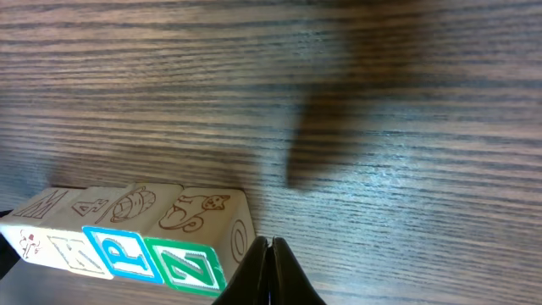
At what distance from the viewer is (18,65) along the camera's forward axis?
11.5 centimetres

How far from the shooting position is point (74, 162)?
13.7 centimetres

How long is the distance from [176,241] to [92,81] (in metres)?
0.07

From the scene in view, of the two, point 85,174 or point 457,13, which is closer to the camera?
point 457,13

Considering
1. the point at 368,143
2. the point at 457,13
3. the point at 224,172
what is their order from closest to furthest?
the point at 457,13, the point at 368,143, the point at 224,172

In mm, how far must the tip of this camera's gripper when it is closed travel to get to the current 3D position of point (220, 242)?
17

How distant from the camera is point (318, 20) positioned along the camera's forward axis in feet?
0.25

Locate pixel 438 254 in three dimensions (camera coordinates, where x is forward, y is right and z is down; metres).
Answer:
(0.105, 0.065, 0.040)

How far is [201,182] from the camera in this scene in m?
0.12

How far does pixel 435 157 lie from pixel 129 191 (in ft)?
0.42

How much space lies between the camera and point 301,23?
0.253ft

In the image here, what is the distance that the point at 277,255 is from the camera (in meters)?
0.08

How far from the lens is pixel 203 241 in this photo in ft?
0.31

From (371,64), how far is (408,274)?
90 millimetres

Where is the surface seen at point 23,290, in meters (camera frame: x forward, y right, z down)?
(0.258, -0.232, 0.131)

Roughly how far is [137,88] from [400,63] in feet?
0.30

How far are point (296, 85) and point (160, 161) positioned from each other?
0.07 m

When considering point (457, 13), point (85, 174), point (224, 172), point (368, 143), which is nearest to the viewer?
point (457, 13)

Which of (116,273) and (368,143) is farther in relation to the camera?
(116,273)

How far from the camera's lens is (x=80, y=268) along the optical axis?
128mm

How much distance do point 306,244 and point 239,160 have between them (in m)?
0.05

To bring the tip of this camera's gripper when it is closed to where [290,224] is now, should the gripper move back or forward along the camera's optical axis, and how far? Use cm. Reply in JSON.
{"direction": "forward", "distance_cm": 2.3}

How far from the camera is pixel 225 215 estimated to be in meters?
0.10

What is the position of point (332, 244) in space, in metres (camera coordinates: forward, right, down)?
(0.117, 0.027, 0.040)

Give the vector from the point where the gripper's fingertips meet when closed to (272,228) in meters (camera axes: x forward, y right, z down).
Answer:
(0.027, 0.002, -0.001)

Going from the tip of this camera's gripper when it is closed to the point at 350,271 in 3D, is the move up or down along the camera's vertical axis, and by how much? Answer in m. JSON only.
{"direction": "down", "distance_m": 0.019}

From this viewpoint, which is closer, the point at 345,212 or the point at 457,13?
the point at 457,13
